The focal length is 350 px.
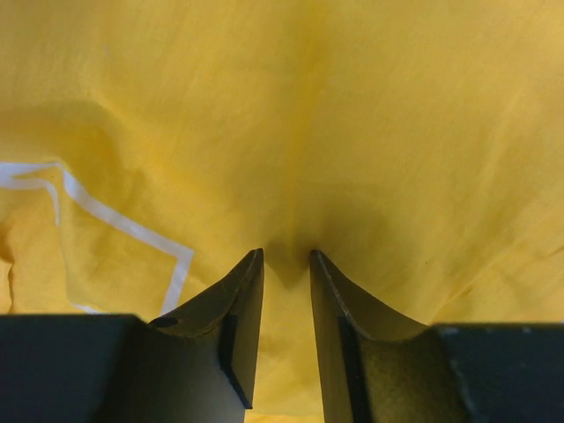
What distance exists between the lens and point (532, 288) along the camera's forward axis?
0.13 m

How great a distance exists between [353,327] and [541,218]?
0.09 metres

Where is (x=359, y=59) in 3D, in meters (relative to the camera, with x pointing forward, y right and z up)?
(0.103, 0.021, 0.047)

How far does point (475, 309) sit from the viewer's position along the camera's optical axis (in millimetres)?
135

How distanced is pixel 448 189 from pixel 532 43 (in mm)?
46

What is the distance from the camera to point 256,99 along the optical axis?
118 millimetres

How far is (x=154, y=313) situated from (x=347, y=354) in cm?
12.8

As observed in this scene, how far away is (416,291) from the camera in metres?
0.14

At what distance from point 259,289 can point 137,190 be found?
0.07 meters

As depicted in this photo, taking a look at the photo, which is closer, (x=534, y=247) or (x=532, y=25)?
(x=532, y=25)

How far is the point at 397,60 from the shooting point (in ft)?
0.33

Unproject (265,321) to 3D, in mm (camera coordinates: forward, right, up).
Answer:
(163, -11, -49)

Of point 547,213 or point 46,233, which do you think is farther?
point 46,233

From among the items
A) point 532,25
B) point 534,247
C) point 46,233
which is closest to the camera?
point 532,25

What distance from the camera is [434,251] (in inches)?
5.02

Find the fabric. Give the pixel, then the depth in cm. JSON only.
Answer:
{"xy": [370, 132], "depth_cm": 11.3}

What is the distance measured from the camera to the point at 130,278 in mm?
152

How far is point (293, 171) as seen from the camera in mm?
126
